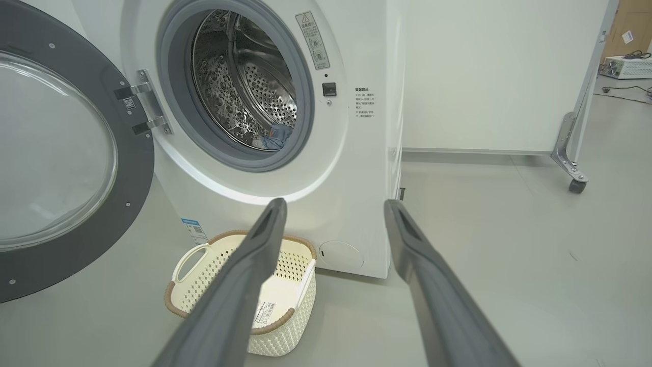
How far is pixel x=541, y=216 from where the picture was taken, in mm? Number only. 781
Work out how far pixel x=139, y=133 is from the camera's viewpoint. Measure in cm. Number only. 52.1
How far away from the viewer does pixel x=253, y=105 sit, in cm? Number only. 85.8
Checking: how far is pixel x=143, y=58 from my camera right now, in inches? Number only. 19.2
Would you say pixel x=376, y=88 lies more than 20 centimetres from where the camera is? Yes.
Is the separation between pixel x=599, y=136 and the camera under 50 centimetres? No.
